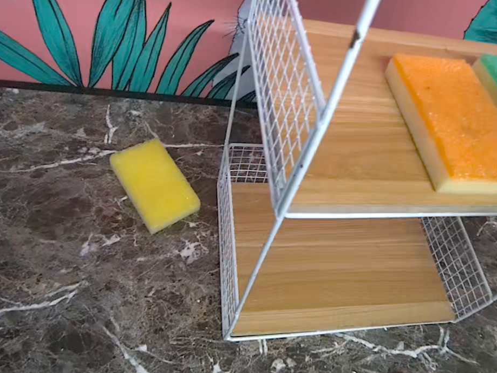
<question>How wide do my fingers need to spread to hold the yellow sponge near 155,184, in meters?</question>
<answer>I'd estimate 0.070 m.</answer>
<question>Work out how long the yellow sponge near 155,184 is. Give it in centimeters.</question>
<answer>11.8 cm end to end.</answer>
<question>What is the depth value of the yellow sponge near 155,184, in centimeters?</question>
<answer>I'd estimate 46.7 cm.</answer>
